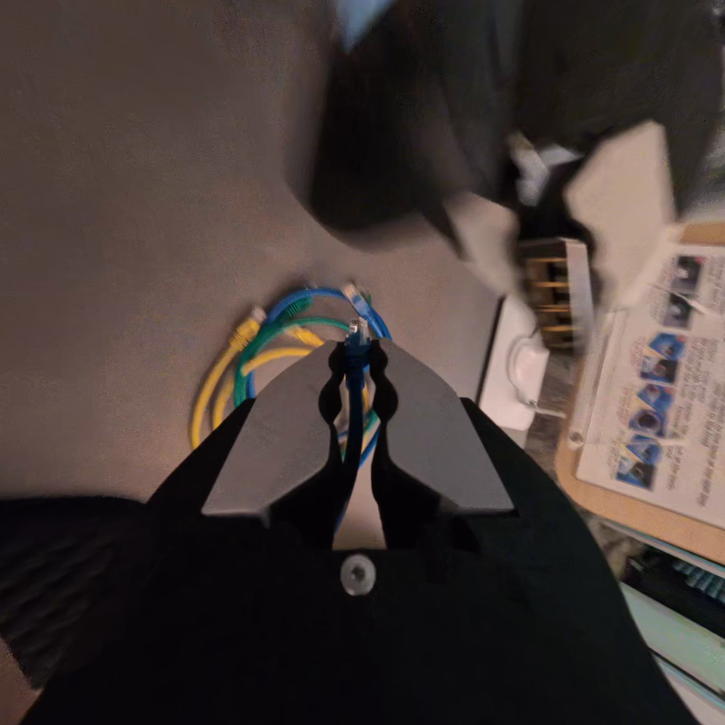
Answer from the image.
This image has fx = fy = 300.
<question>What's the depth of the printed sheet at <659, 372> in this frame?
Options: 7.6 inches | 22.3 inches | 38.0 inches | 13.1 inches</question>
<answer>13.1 inches</answer>
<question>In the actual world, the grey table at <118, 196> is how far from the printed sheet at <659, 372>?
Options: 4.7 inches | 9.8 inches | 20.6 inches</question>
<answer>20.6 inches</answer>
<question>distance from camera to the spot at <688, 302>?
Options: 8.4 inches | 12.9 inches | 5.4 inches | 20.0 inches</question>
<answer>12.9 inches</answer>
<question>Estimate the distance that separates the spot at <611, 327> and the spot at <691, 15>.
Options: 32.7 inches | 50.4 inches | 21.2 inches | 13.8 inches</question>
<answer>13.8 inches</answer>
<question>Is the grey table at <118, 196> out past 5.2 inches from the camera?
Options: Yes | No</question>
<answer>Yes</answer>
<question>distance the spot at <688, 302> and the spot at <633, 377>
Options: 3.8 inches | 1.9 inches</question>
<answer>3.8 inches</answer>
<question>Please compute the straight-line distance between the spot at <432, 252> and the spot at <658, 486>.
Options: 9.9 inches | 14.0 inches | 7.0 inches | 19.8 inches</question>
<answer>14.0 inches</answer>
